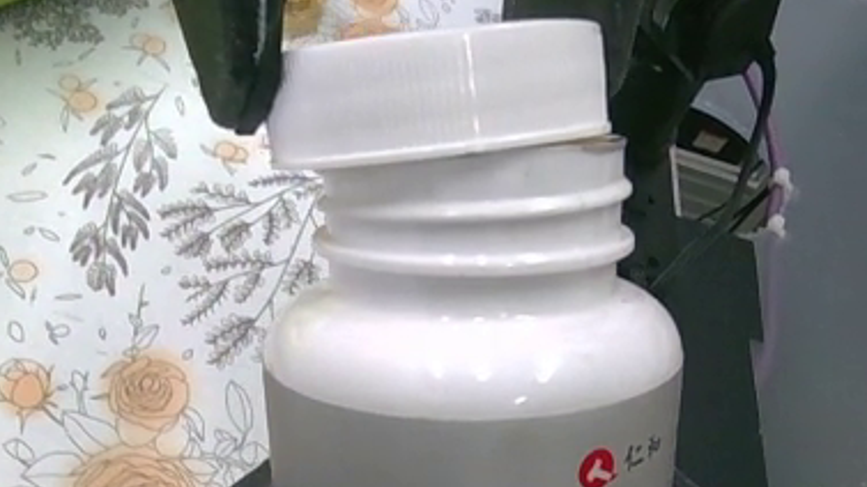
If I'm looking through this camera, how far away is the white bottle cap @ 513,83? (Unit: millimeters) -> Around 86 millimeters.
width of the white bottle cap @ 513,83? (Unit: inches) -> Around 0.4 inches.
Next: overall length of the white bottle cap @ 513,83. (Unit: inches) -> Around 1.4 inches.
